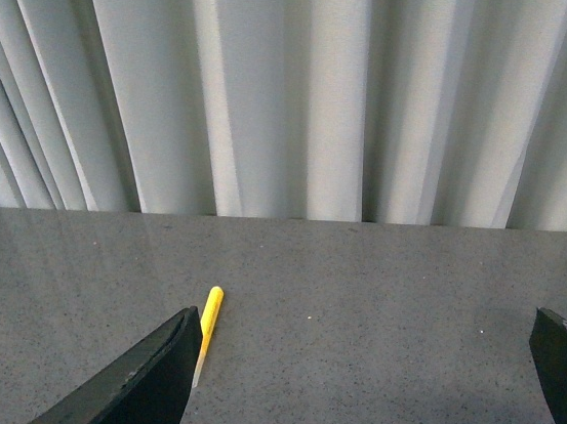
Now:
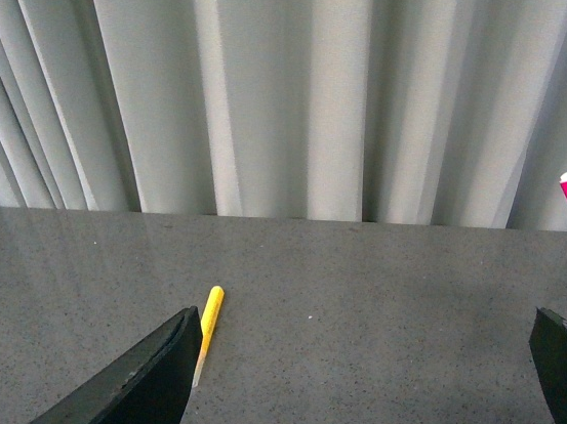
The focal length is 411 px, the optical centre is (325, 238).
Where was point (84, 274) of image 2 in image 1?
[84, 275]
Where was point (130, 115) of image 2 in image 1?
[130, 116]
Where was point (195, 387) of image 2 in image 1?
[194, 388]
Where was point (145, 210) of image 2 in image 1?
[144, 210]
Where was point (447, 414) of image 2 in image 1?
[446, 414]
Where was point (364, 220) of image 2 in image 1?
[364, 220]
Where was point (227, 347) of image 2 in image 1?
[226, 348]
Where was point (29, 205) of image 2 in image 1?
[28, 206]
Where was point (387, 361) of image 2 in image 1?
[386, 361]
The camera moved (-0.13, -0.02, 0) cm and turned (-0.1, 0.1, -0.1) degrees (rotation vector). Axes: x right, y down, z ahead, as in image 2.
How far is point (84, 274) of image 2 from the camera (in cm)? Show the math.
Match in image 1: (84, 275)
Lens distortion: small
With the camera's turn undone = (84, 275) rotated by (0.1, -0.1, 0.1) degrees = (83, 274)
Parallax in x = 83 − 84 = -1 px, too small to triangulate
Depth ≈ 52.2 cm
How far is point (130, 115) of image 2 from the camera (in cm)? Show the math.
Match in image 1: (130, 116)
Lens distortion: small
With the camera's turn undone = (130, 116) rotated by (0.1, -0.1, 0.1) degrees = (129, 115)
Parallax in x = 129 − 130 = -1 px, too small to triangulate
Depth ≈ 57.2 cm
